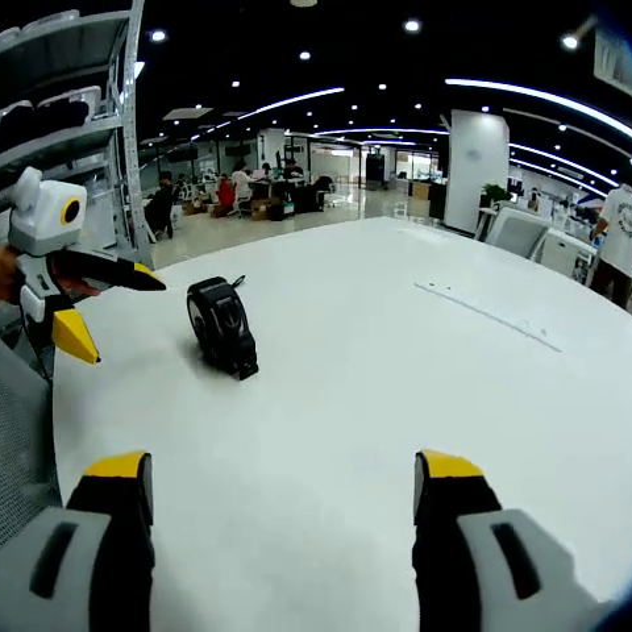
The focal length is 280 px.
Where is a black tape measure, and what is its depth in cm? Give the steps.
Position in the image: (216, 308)
Edges: (211, 277), (231, 373)
Apparent size = sqrt((231 - 211)^2 + (373 - 277)^2) = 98 px
Real size: about 10.2 cm
Depth = focal length * real size / apparent size = 280 * 10.2 / 98 = 29.1 cm
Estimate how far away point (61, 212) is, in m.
0.177
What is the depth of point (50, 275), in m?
0.171
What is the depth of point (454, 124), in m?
3.247
